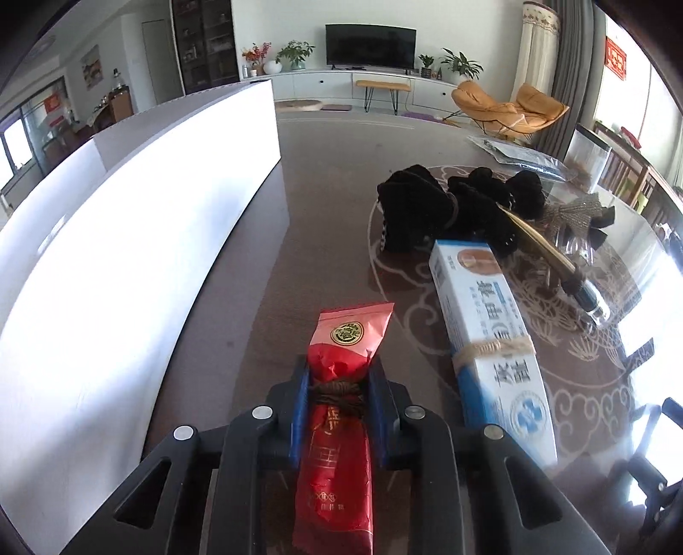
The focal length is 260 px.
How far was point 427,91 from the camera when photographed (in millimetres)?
1852

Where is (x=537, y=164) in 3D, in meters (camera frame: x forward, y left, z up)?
(0.303, -0.343, 0.223)

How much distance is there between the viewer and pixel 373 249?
7.26 inches

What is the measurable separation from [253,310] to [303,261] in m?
0.05

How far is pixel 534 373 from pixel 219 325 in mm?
179

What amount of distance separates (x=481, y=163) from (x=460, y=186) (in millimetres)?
198

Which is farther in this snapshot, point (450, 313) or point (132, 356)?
point (450, 313)

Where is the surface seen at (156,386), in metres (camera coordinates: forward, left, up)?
(0.114, 0.098, -0.049)

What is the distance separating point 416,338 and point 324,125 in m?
0.37

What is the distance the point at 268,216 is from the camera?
0.21m

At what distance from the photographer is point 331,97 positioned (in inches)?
82.06

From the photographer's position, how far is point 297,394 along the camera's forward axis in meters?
0.09

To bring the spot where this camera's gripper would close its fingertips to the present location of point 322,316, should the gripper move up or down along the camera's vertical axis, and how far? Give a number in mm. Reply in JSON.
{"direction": "up", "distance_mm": 25}

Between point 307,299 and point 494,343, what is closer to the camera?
point 494,343

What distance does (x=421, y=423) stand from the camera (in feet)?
0.22

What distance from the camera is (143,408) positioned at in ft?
0.33

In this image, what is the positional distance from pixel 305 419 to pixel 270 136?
259 mm

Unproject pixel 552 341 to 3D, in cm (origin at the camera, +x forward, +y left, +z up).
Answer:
(13.6, -15.2, -3.2)

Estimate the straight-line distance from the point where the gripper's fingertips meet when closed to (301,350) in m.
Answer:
0.02

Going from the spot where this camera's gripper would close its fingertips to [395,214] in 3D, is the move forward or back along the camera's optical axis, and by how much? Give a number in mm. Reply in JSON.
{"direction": "forward", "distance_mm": 22}

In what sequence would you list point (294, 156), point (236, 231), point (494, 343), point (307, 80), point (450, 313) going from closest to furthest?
1. point (494, 343)
2. point (450, 313)
3. point (236, 231)
4. point (294, 156)
5. point (307, 80)

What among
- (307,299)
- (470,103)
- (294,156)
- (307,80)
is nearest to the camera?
(307,299)

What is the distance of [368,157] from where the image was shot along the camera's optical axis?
0.28 meters

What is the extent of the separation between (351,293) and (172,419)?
13.1 centimetres

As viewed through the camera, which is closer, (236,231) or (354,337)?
(354,337)

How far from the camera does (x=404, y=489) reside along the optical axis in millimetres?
96

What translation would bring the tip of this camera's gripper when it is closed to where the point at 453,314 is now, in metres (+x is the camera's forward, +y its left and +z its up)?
(0.002, -0.065, 0.025)
